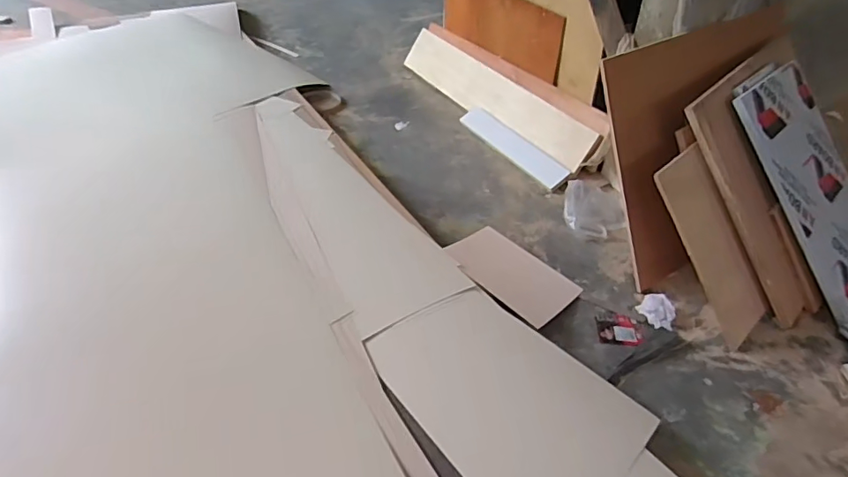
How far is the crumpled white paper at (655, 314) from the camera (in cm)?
117.8
